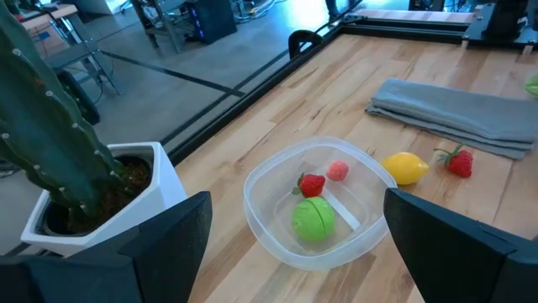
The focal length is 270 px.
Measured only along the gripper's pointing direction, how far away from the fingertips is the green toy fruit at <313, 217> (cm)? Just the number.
17.2
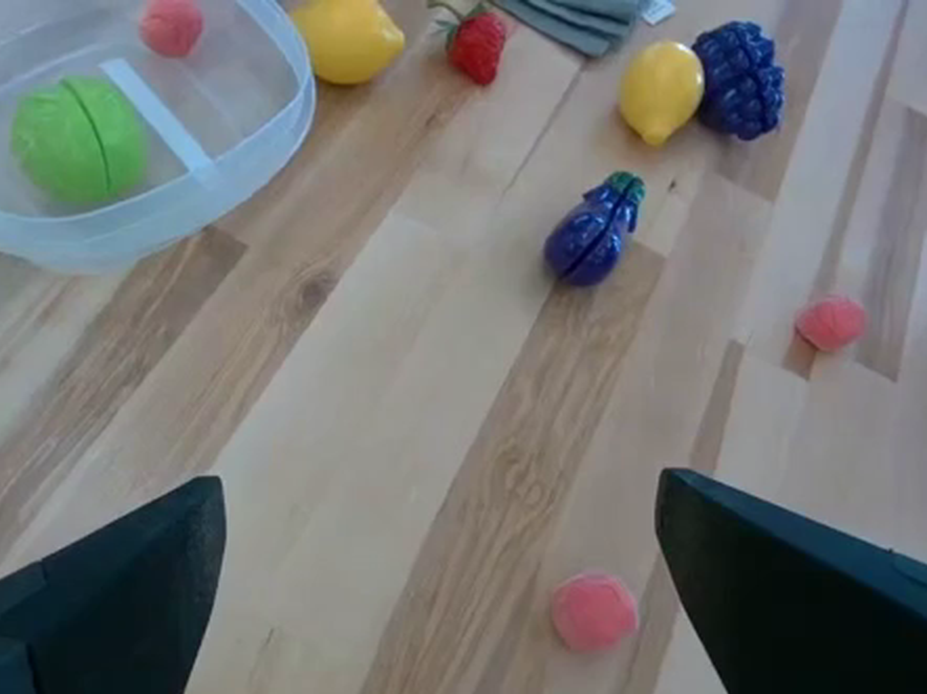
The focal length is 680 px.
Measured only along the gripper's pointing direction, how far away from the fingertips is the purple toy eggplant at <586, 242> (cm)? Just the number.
21.7
